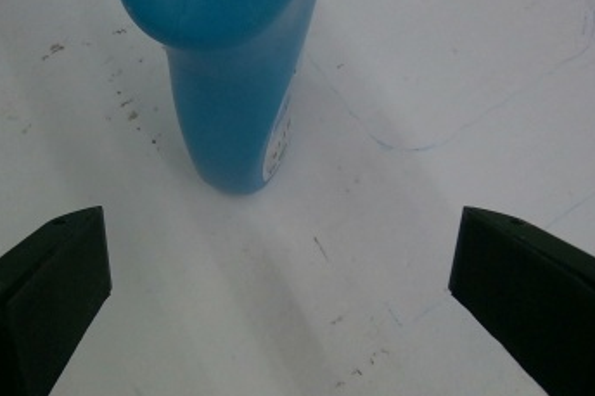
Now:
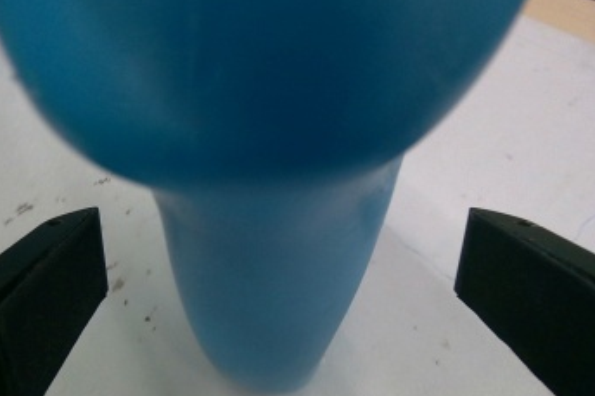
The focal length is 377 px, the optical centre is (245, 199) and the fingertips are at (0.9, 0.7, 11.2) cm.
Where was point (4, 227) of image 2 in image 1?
[42, 61]
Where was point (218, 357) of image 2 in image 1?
[206, 174]
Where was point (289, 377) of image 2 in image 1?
[248, 185]
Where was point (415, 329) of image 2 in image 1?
[338, 168]
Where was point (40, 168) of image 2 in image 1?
[68, 13]
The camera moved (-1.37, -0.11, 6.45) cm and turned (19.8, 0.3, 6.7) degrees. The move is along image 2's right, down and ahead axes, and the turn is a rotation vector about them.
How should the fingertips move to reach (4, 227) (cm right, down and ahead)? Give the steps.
Same point in image 1: (42, 61)
Lens distortion: small
With the camera's turn undone = (42, 61) rotated by (-19.8, -0.3, -6.7) degrees = (43, 220)
Parallax in x = 43 − 4 = 39 px
Pixels from centre = 43 − 245 = -202 px
Depth = (focal length × move right − pixels from centre × move ahead) / parallax = (377 × (-1.37) − (-202) × 6.45) / 39 = (-516.49 − (-1302.9)) / 39 = 786.41 / 39 = 20.2 cm
Right of the camera = (x − centre x) × depth / focal length = (4 − 245) × 20.2 / 377 = -12.9 cm
Down from the camera = (y − centre y) × depth / focal length = (227 − 199) × 20.2 / 377 = 1.5 cm
From the fingertips = (right, down, depth) − fingertips = (-12.9, 1.5, 20.2) − (0.9, 0.7, 11.2) = (-13.8, 0.8, 9.0) cm
Between the fingers? no
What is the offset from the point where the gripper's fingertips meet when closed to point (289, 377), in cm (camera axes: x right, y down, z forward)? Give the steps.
Same point in image 1: (248, 185)
Lens distortion: small
With the camera's turn undone = (248, 185) rotated by (-19.8, -0.3, -6.7) degrees = (252, 319)
Parallax in y = 319 − 377 = -58 px
Pixels from centre = 319 − 199 = 120 px
Depth = (focal length × move down − pixels from centre × move ahead) / parallax = (377 × (-0.11) − 120 × 6.45) / (-58) = (-41.47 − 774) / (-58) = -815.47 / (-58) = 14.1 cm
Right of the camera = (x − centre x) × depth / focal length = (289 − 245) × 14.1 / 377 = 1.6 cm
Down from the camera = (y − centre y) × depth / focal length = (377 − 199) × 14.1 / 377 = 6.7 cm
From the fingertips = (right, down, depth) − fingertips = (1.6, 6.7, 14.1) − (0.9, 0.7, 11.2) = (0.7, 6.0, 2.9) cm
Between the fingers? no
